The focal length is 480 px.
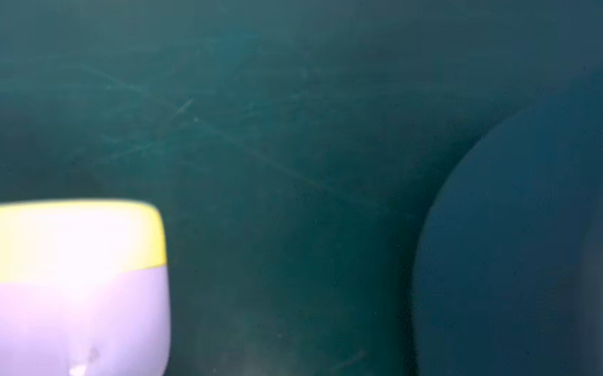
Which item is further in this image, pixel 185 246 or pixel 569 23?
pixel 569 23

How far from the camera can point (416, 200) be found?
5.29 inches

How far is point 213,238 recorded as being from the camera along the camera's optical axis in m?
0.12

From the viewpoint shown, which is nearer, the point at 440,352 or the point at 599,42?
the point at 440,352

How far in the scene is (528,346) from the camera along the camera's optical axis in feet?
0.26

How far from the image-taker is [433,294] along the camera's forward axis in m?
0.11

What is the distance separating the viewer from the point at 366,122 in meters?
0.13

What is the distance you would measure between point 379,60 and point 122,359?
94 mm

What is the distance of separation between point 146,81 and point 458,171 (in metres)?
0.07

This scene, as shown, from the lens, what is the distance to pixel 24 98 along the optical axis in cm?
10.5

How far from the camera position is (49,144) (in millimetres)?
105

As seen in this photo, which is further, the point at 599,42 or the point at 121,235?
the point at 599,42

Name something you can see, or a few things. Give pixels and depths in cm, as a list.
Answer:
- lilac flashlight (52,330): 6.4 cm
- bin (524,372): 8.1 cm

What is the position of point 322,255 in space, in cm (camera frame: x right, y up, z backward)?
(0.5, -1.6, -12.5)

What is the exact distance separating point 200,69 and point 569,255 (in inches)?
3.21

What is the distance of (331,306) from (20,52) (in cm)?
9.4

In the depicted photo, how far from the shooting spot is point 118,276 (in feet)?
0.24

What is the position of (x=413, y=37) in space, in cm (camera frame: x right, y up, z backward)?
(2.4, 3.2, -13.7)
